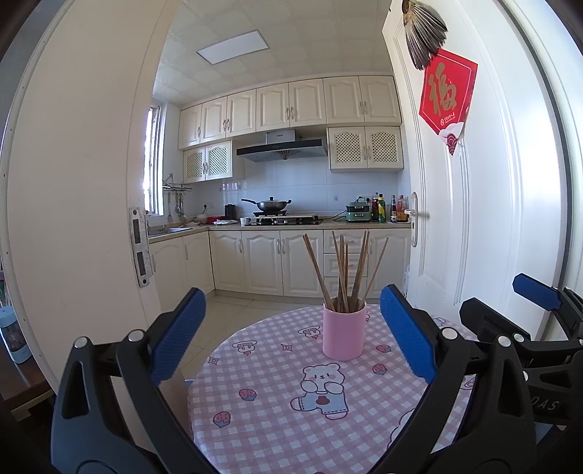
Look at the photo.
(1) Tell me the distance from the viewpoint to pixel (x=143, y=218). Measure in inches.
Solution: 13.6 inches, roughly.
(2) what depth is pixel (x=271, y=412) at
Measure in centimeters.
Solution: It's about 23.9 centimeters away.
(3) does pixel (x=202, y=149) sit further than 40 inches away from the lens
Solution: yes
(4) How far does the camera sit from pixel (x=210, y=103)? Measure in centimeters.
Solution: Somewhere near 229.3 centimeters.
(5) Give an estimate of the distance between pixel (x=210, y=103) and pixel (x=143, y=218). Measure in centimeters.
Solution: Roughly 252.8 centimeters.
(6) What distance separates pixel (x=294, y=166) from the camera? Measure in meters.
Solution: That's 2.529 meters.
